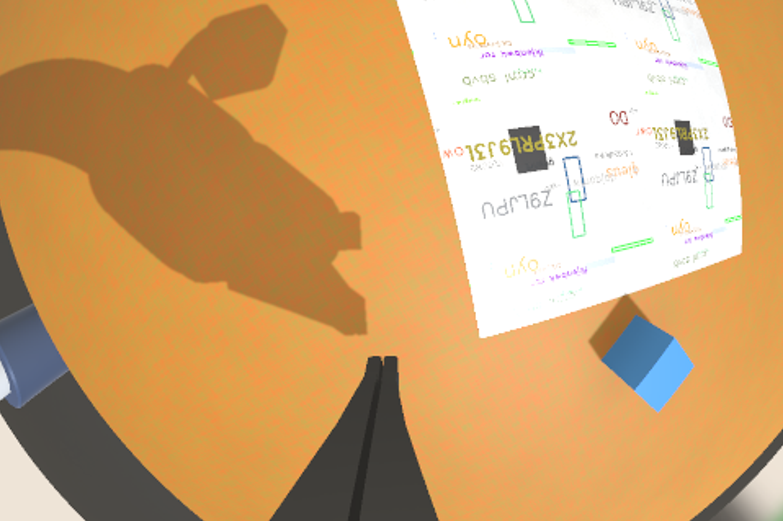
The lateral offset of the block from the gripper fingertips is 12.9 cm right.
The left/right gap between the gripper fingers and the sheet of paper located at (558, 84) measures 7.9 cm right.
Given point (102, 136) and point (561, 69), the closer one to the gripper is point (561, 69).
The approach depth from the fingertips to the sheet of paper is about 3.5 cm.
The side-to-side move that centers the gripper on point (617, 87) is 11.4 cm right.
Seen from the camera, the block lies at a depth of 13.3 cm.
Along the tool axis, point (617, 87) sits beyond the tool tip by 3.7 cm.
